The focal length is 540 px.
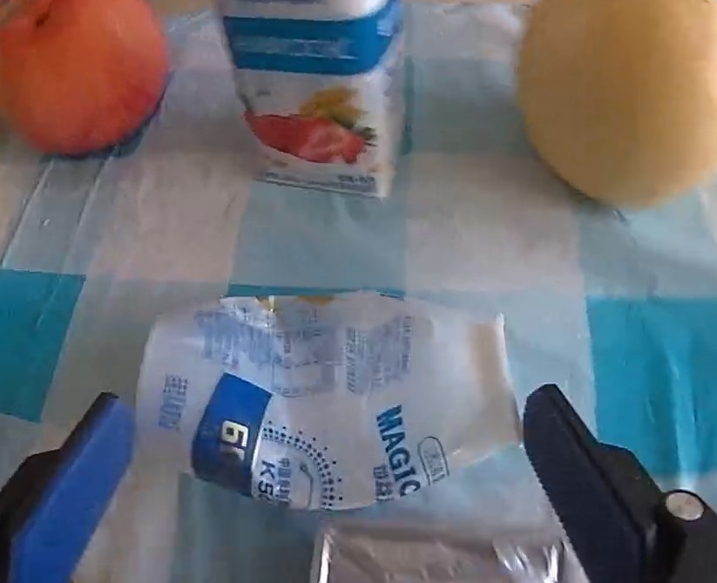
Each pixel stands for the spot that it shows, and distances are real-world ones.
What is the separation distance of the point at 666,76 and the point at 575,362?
8.1cm

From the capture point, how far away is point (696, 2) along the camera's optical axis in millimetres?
104

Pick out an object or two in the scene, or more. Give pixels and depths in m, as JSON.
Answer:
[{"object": "torn white-and-blue sachet", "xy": [327, 415], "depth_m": 0.127}]

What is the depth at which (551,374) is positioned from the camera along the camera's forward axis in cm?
13.4

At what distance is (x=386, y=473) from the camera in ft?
0.39

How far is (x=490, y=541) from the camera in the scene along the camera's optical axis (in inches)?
4.21

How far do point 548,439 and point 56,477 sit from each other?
0.300ft

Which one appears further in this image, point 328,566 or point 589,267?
point 589,267

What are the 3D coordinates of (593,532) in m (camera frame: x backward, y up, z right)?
(-0.078, -0.041, 0.040)

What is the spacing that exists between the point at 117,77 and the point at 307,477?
15.4 cm

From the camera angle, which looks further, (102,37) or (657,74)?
(102,37)

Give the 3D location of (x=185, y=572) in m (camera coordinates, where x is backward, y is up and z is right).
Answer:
(-0.116, -0.071, -0.042)

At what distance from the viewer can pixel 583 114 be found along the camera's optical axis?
0.469 ft

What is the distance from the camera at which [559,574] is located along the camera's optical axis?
0.334ft

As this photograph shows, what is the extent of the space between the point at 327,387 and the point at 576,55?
0.11 meters

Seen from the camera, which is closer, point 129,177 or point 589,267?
point 589,267

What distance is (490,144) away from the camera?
0.17 metres

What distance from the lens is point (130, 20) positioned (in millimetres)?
163
